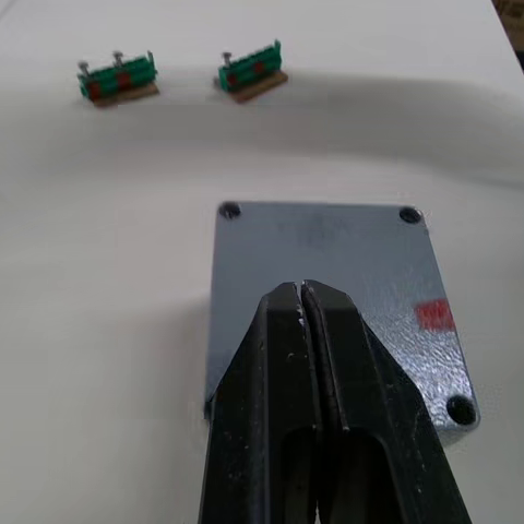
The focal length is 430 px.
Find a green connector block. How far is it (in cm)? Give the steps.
Position in the image: (255, 66)
Edge pixels: (219, 83), (280, 54)
Apparent span = sqrt((280 - 219)**2 + (83 - 54)**2) = 68 px
Physical span ~ 4.5 cm
Distance = focal length * physical span / apparent span = 430 * 4.5 / 68 = 28.5 cm
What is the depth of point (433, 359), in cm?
12.0
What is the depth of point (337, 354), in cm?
6.7
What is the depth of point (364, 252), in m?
0.140
